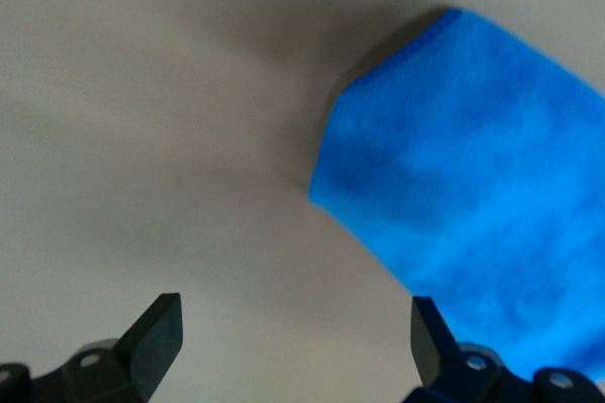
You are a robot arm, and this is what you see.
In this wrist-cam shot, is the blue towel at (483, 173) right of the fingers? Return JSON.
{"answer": true}

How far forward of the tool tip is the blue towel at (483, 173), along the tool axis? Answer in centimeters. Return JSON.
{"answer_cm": 4.3}

